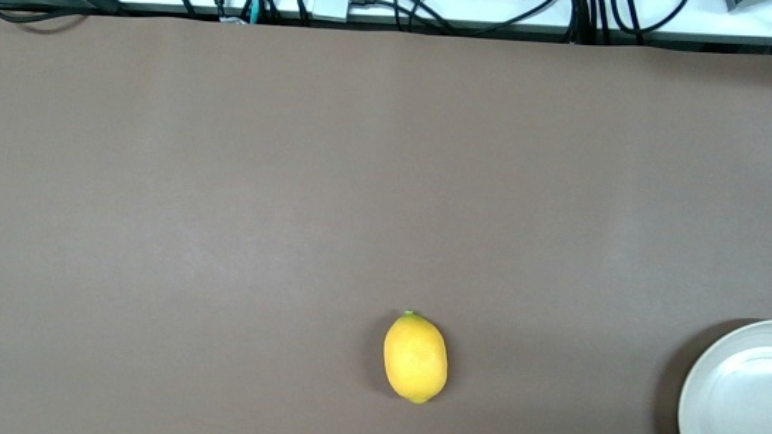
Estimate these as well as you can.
The lemon at (414,358) is roughly 6.1 cm across.
From the viewpoint of this photo, the lemon at (414,358) is 53.2 cm away.
The object referred to as the lemon at (414,358) is roughly 8.9 cm long.
